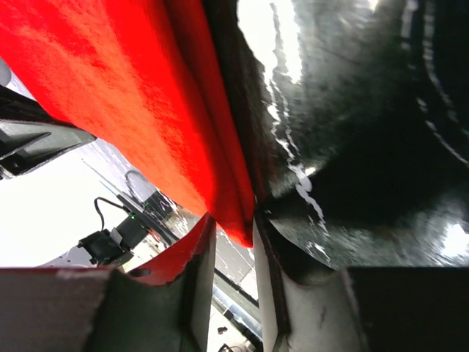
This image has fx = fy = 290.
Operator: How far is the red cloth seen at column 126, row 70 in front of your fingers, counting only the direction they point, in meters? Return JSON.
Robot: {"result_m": 0.015}
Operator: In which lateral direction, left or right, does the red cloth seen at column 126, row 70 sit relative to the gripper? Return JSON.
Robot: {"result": "left"}
